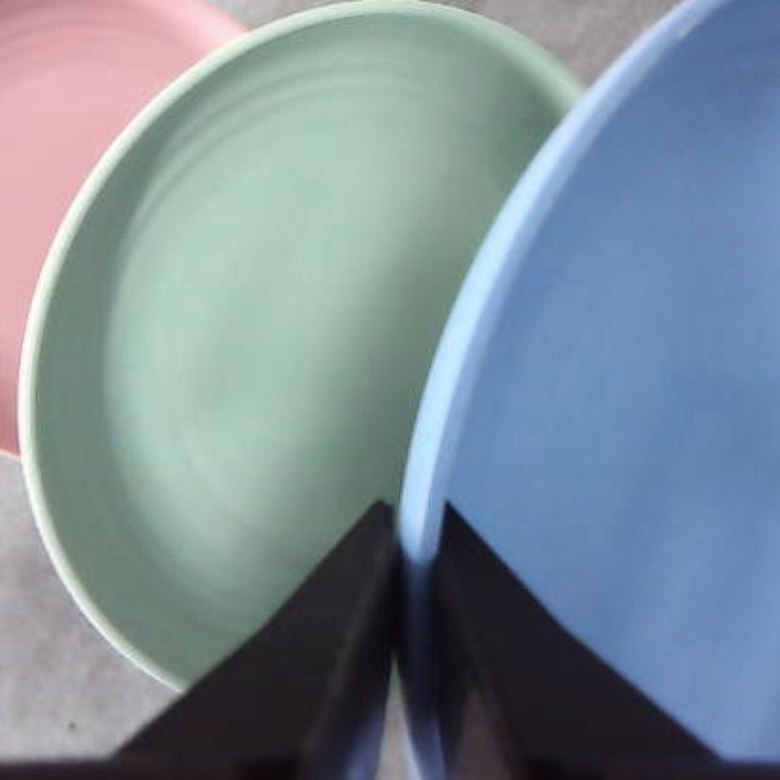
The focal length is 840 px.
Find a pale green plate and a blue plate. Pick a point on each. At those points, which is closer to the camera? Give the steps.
Pale green plate: at (262, 254), depth ≈ 22.7 cm
Blue plate: at (707, 412), depth ≈ 16.6 cm
Compare the depths: 16.6 < 22.7
Closer: blue plate
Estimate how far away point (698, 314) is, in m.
0.16
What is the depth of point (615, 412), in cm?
15.3
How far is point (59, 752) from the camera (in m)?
0.42
